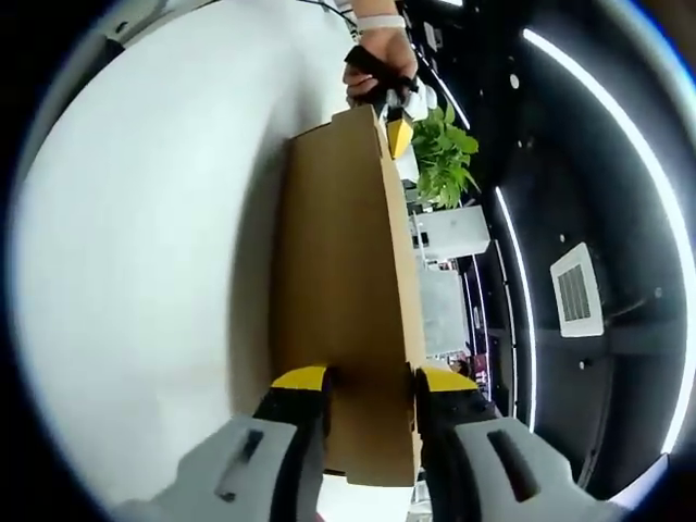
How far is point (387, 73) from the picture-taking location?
21.8 cm

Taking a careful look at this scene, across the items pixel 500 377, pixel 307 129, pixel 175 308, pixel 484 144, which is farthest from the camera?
pixel 500 377

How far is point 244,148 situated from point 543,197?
12.796 ft

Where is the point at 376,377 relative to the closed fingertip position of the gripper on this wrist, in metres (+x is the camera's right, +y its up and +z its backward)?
(-0.004, -0.002, 0.021)

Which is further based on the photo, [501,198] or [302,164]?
[501,198]

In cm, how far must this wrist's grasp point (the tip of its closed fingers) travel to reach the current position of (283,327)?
6.7

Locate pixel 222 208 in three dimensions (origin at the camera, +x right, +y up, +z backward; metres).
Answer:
(-0.094, 0.039, -0.127)

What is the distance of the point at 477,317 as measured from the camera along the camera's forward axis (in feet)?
17.91

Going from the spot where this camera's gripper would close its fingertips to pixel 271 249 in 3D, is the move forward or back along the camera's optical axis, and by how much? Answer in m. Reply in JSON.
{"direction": "forward", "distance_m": 0.045}

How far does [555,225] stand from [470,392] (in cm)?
371.0

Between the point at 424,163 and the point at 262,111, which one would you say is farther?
the point at 424,163

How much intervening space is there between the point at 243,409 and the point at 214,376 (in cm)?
3.1

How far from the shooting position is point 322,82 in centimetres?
33.7

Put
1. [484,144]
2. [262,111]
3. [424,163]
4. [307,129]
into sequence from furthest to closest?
[484,144]
[424,163]
[307,129]
[262,111]

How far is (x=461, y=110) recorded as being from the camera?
395.6 cm

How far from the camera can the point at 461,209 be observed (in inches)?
193.89

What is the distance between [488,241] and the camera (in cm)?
477.9

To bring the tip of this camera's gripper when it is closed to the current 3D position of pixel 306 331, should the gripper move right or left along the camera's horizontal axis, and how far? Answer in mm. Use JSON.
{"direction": "left", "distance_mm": 46}

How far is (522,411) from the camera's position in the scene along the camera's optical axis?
10.830ft

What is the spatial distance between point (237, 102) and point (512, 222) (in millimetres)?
4718

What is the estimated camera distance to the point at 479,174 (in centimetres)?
442.1

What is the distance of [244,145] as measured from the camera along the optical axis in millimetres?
148

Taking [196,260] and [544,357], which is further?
[544,357]

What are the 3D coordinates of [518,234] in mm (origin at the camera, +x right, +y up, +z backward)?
(2943, 608, -3576)

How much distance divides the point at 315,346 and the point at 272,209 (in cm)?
12.2

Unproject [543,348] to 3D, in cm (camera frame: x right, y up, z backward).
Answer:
(315.3, -144.2, -286.8)

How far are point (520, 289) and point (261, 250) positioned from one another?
5.14 metres
